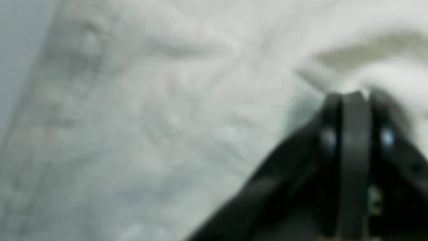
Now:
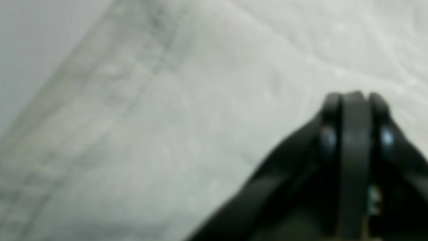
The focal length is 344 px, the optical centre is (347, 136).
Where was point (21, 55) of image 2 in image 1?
out of view
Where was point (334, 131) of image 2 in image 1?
on the gripper
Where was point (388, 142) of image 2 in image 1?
on the gripper
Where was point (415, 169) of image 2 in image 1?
on the gripper
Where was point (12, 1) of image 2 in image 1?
out of view
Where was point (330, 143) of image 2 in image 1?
on the gripper
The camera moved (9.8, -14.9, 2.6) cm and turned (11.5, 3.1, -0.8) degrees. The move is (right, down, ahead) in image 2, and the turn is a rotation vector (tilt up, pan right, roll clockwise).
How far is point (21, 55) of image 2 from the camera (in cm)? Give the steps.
Match in image 1: out of view, so can't triangulate
Depth by eye: about 11.9 cm
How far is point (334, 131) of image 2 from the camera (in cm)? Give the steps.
Match in image 1: it moves with the camera, so can't triangulate
Depth by eye: about 9.9 cm
